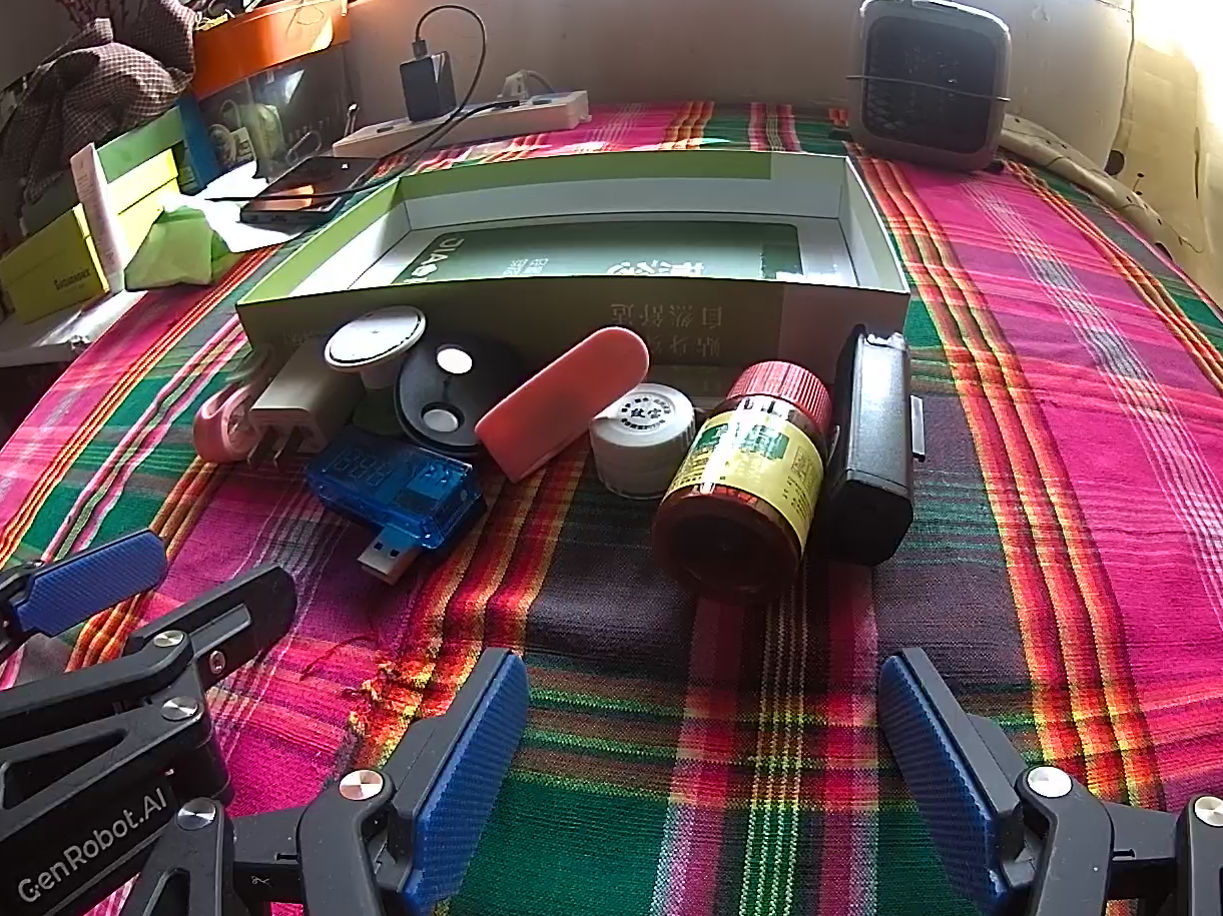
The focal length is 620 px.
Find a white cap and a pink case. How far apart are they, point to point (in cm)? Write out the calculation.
White cap: pixel (643, 439), depth ≈ 14.8 cm
Pink case: pixel (563, 402), depth ≈ 15.0 cm
Offset in the image plane ≈ 2.3 cm
Depth offset = 15.0 − 14.8 = 0.2 cm
Distance = √(offset in the image plane² + depth offset²) = √(2.3² + 0.2²) = 2.3 cm
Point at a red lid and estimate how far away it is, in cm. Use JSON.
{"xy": [784, 391], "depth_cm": 14.4}
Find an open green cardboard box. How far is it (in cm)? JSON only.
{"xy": [543, 309], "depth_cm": 17.7}
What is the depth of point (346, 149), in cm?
46.1
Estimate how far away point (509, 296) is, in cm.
17.5
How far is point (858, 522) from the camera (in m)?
0.13
